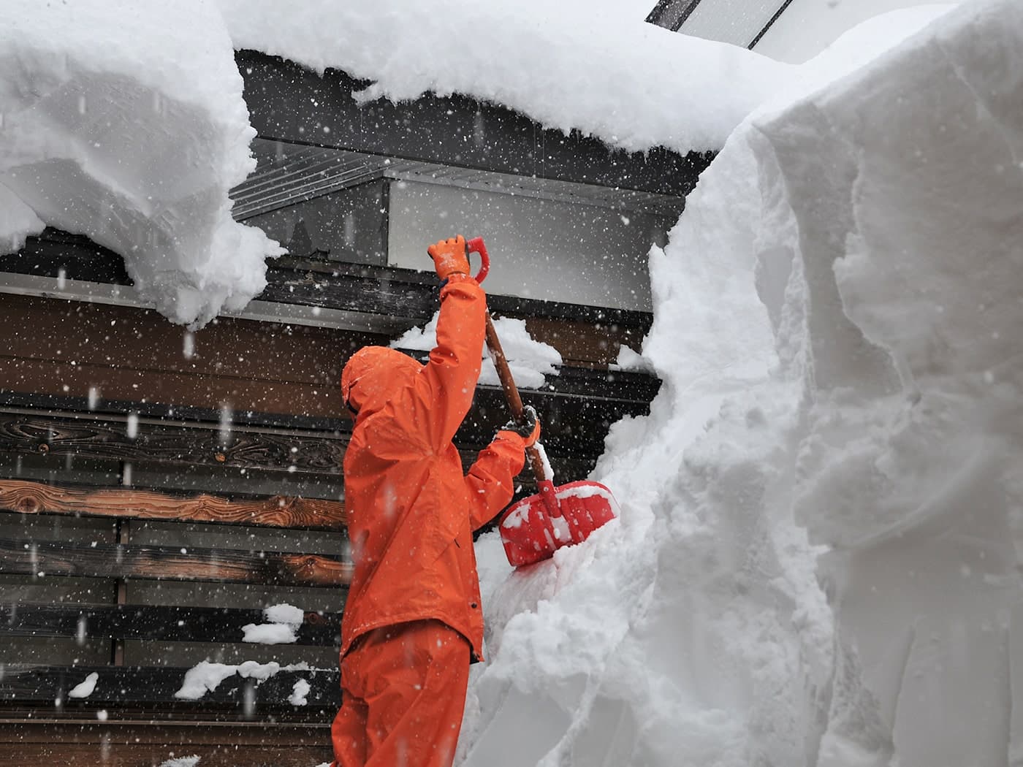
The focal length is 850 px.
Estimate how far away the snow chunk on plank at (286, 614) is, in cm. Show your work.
Edge pixels: (264, 609), (304, 618)
Real size ≈ 19.2 cm
Apparent size = sqrt((304 - 264)^2 + (618 - 609)^2) = 41 px
Distance = focal length * real size / apparent size = 850 * 19.2 / 41 = 398.0 cm
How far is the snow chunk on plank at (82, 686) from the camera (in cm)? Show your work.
Edge pixels: (69, 697), (97, 673)
Real size ≈ 15.9 cm
Apparent size = sqrt((97 - 69)^2 + (697 - 673)^2) = 37 px
Distance = focal length * real size / apparent size = 850 * 15.9 / 37 = 365.3 cm
